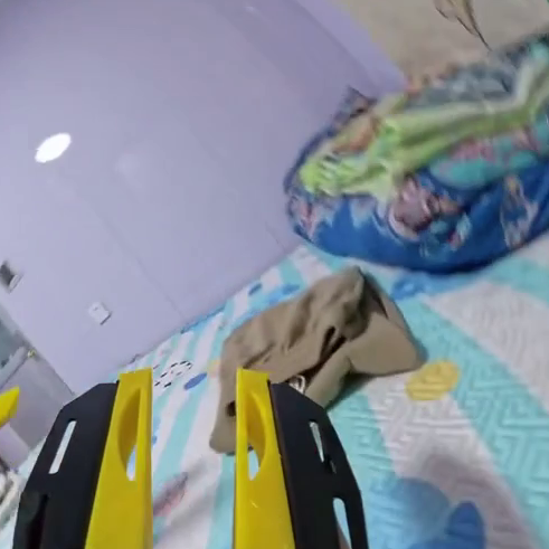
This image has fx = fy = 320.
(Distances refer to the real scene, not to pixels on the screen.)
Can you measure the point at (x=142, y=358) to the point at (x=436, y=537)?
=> about 142.4 centimetres
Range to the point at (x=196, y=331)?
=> about 117.1 centimetres
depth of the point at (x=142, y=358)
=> about 134.8 centimetres
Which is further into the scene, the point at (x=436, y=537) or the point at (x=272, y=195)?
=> the point at (x=272, y=195)
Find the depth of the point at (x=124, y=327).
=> about 142.0 centimetres
